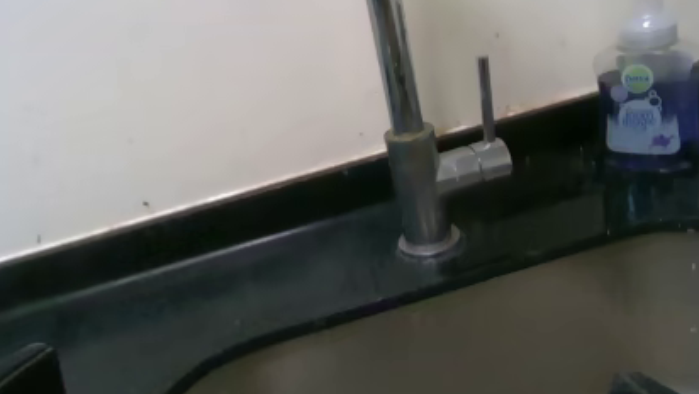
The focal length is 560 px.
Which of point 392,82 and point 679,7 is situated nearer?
point 392,82

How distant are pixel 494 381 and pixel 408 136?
0.648ft

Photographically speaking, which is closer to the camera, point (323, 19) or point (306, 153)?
point (323, 19)

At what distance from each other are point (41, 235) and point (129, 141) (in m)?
0.121

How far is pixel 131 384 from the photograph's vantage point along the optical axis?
14.90 inches

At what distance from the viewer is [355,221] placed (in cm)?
52.0

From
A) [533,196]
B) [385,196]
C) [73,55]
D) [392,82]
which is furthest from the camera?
[385,196]

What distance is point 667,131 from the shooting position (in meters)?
0.488

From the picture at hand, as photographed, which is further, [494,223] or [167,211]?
[167,211]

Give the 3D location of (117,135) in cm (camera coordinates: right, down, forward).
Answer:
(-20.3, -5.4, 47.9)

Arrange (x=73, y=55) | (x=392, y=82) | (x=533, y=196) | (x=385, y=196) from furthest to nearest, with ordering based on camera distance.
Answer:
(x=385, y=196) > (x=533, y=196) > (x=73, y=55) > (x=392, y=82)

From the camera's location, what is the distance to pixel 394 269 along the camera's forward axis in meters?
0.435

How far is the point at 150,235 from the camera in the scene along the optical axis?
1.641 ft

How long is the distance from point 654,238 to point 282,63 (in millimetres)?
329

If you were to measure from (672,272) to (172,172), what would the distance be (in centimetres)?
41.7

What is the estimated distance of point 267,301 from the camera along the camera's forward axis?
1.422 ft

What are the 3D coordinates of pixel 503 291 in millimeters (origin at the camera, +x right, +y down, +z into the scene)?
(113, 69, 413)

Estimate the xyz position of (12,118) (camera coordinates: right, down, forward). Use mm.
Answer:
(-284, -67, 456)

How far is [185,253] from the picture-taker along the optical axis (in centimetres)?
51.3

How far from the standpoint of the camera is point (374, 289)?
1.370 feet

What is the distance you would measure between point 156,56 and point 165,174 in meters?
0.104

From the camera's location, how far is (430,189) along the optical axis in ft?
1.402

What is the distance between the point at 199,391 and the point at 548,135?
0.407 m
